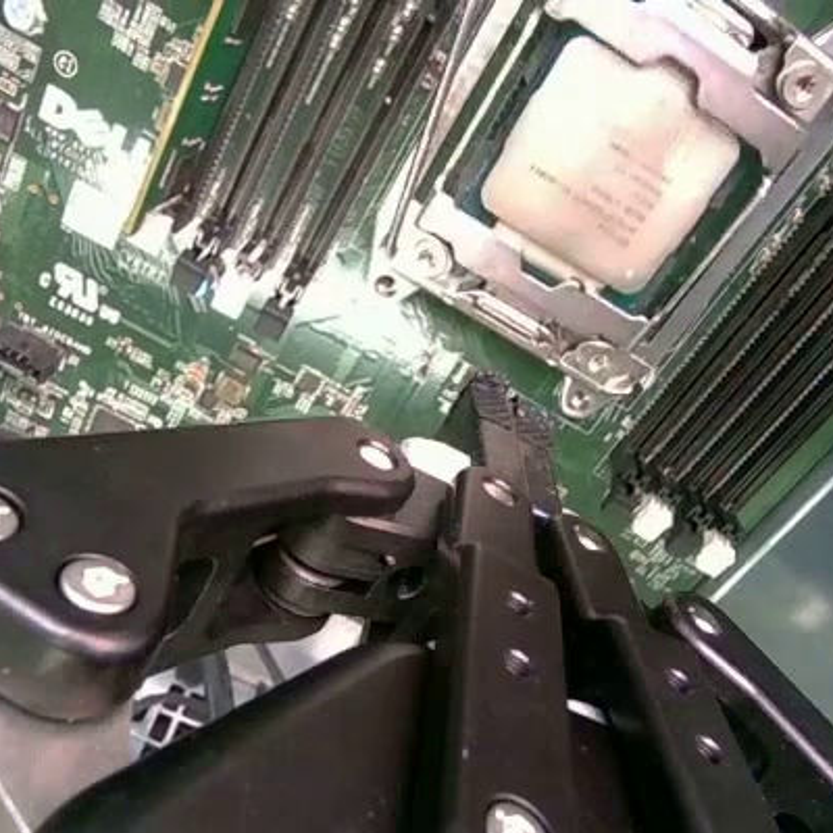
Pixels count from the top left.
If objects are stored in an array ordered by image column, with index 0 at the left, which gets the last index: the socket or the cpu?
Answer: the socket
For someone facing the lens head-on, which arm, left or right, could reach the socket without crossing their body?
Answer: left
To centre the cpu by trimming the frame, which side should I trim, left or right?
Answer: left
